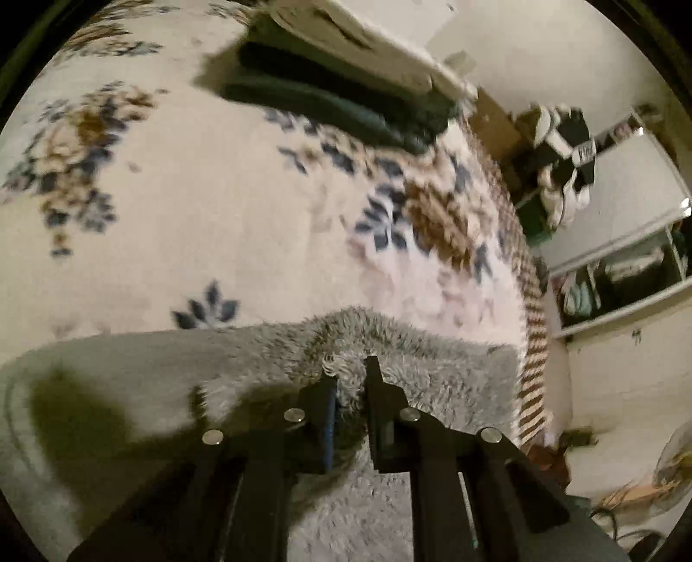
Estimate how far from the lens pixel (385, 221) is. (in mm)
298 millimetres
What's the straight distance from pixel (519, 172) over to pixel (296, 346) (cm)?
196 centimetres
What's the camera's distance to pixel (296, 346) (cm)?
20 centimetres
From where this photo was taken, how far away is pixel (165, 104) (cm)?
19 centimetres
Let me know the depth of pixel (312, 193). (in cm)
26 centimetres
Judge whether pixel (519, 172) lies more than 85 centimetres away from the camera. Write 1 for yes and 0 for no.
1
